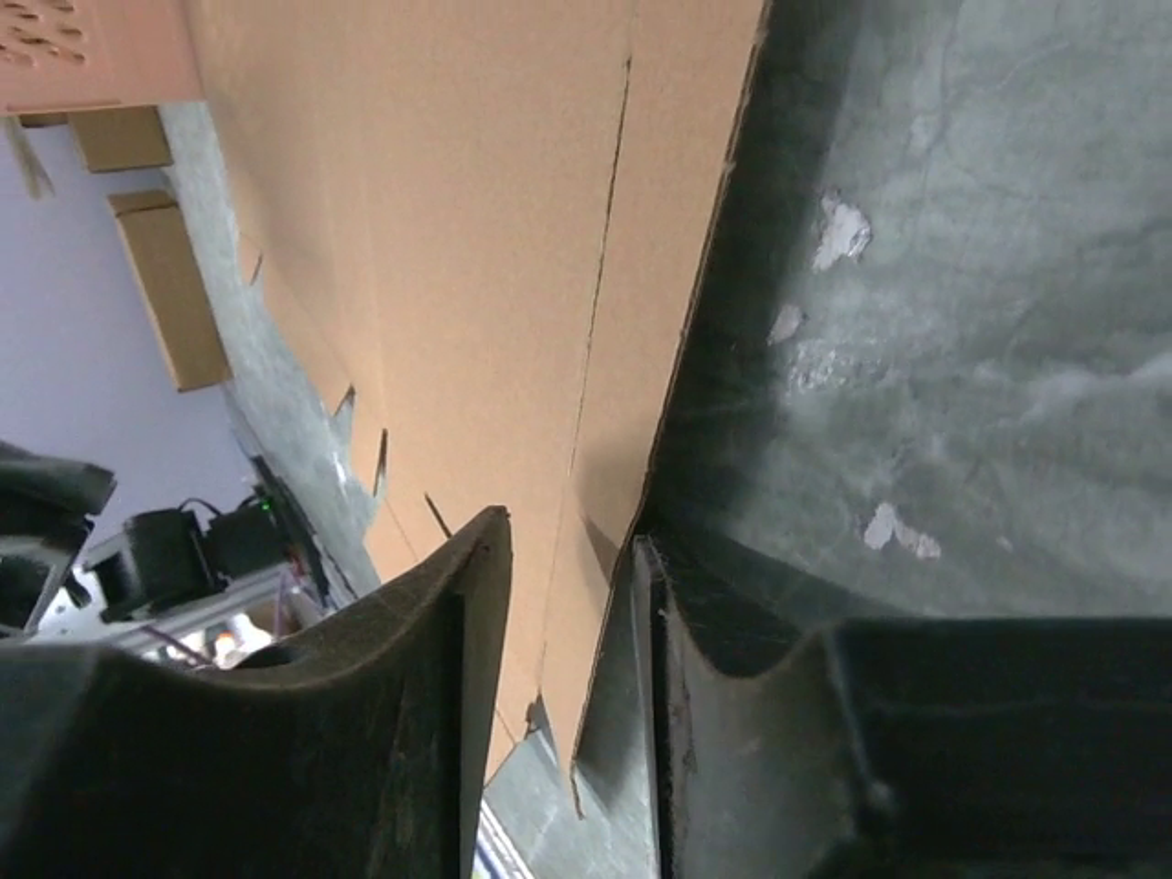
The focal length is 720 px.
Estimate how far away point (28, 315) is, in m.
0.740
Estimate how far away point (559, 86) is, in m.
0.125
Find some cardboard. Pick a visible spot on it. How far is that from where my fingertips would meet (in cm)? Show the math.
Where the fingertips would meet: pixel (584, 515), depth ~ 14.9 cm
Cardboard: pixel (149, 218), depth ~ 65.0 cm
Forward = object depth - fingertip depth = 65.0 - 14.9 = 50.1 cm
Right of the fingertips ~ -40.8 cm
Down from the fingertips ~ -21.4 cm
Distance = sqrt(forward**2 + right**2 + down**2) = sqrt(50.1**2 + (-40.8)**2 + (-21.4)**2) = 68.1 cm
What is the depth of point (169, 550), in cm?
59.8
